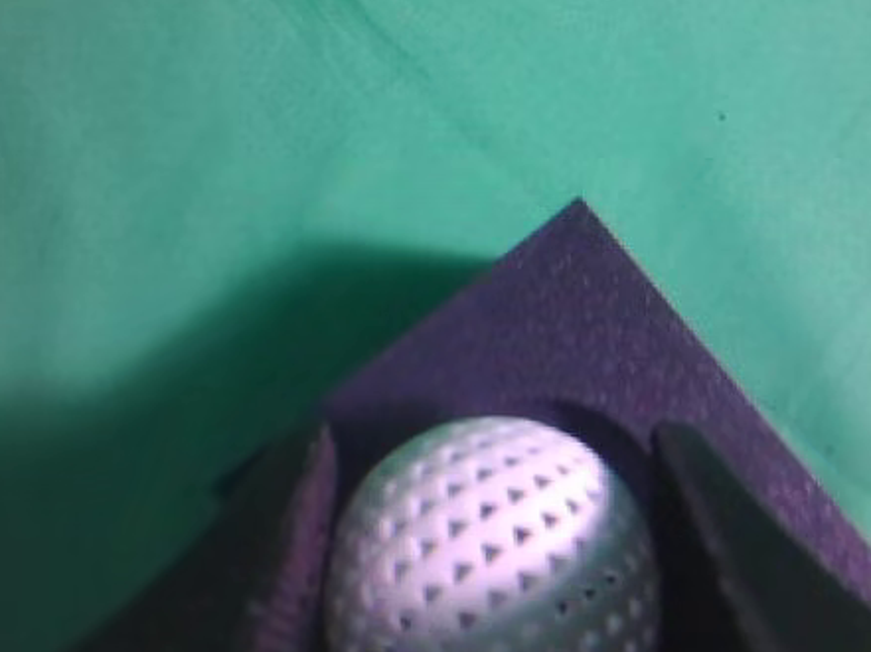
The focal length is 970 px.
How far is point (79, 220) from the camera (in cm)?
27.4
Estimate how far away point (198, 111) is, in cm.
27.8
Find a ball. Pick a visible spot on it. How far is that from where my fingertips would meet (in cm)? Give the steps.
Where the fingertips would meet: pixel (487, 420), depth ≈ 12.1 cm
Ball: pixel (496, 579), depth ≈ 10.0 cm
Forward = object depth - fingertip depth = 10.0 - 12.1 = -2.1 cm
Right of the fingertips ≈ 0.1 cm
Down from the fingertips ≈ 1.2 cm
Total distance = √(forward² + right² + down²) = √((-2.1)² + 0.1² + 1.2²) = 2.4 cm
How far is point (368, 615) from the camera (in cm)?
9.9
